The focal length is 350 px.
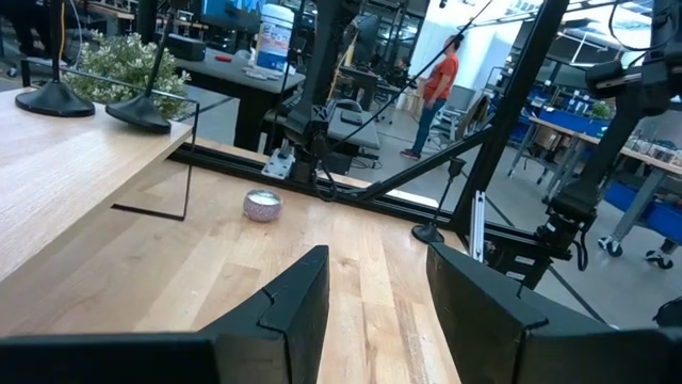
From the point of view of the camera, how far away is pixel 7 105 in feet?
1.161

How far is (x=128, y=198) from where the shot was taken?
0.527 m

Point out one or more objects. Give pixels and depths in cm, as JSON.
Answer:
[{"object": "small silver tealight", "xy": [263, 203], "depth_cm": 56.2}]

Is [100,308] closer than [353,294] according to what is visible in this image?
Yes

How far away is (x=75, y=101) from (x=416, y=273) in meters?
0.509

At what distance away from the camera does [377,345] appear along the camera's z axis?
39.3cm

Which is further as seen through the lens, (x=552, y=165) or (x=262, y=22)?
(x=552, y=165)

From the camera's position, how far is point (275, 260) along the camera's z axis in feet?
1.600

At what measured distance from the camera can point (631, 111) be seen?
2.083ft

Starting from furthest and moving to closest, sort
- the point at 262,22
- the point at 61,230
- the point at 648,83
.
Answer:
the point at 262,22, the point at 648,83, the point at 61,230

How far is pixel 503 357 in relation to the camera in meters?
0.065

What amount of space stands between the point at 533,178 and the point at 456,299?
239.10 inches

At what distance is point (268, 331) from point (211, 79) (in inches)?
41.23

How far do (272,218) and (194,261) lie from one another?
0.162m

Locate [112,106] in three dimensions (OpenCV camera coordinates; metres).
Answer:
(-0.264, -0.102, 0.390)

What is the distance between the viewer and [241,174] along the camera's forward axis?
28.04 inches

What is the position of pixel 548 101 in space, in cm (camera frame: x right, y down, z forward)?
(292.9, -134.2, 490.1)

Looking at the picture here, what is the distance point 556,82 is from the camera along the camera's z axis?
190.80 inches
